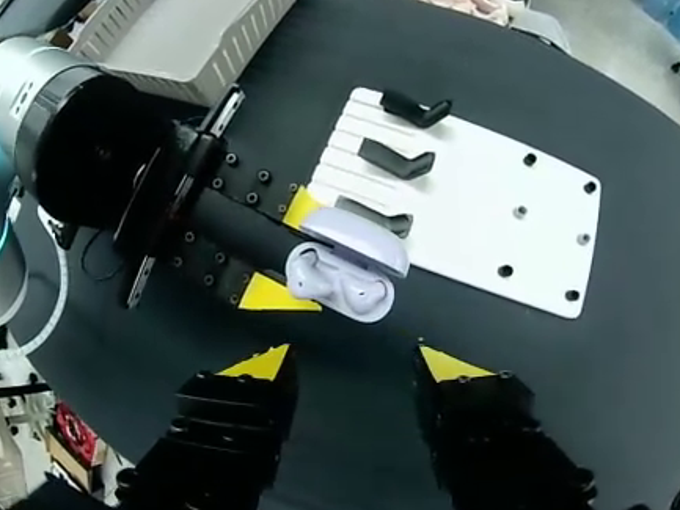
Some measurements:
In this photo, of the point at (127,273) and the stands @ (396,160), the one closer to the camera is the point at (127,273).
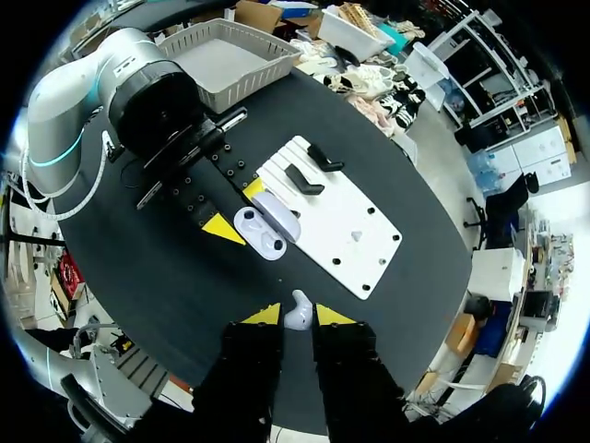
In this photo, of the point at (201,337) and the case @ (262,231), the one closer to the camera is the case @ (262,231).
